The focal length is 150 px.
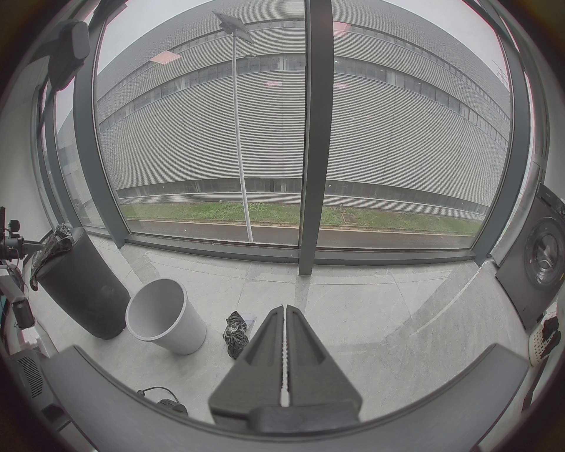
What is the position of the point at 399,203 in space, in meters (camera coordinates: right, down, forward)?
(0.616, -0.121, 0.664)

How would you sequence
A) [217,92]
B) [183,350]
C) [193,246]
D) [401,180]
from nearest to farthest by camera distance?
[183,350]
[217,92]
[401,180]
[193,246]

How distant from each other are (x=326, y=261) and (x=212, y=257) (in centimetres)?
64.2

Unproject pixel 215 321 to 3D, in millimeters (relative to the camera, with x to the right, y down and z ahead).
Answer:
(-272, 389, 530)

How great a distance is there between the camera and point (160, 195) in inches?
29.73

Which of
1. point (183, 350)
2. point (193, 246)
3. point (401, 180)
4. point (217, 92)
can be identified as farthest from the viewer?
point (193, 246)

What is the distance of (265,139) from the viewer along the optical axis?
574mm

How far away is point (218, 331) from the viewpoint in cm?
49.6

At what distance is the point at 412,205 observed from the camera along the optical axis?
66.0cm

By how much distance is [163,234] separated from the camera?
91.7cm

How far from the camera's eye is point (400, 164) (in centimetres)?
56.7

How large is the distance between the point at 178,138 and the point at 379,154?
93.1 cm

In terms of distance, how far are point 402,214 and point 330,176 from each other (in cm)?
47.1

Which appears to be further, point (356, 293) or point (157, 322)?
point (356, 293)

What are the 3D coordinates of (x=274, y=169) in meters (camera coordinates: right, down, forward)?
(-0.034, -0.251, 0.642)

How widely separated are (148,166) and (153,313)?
2.519 ft

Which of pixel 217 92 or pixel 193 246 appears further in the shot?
pixel 193 246

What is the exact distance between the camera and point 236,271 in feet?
2.447

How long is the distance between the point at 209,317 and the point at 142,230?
0.940m

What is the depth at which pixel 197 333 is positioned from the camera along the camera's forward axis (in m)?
0.414

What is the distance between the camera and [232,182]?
692 millimetres

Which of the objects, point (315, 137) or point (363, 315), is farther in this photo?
point (363, 315)

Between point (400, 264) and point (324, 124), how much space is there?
0.843 meters
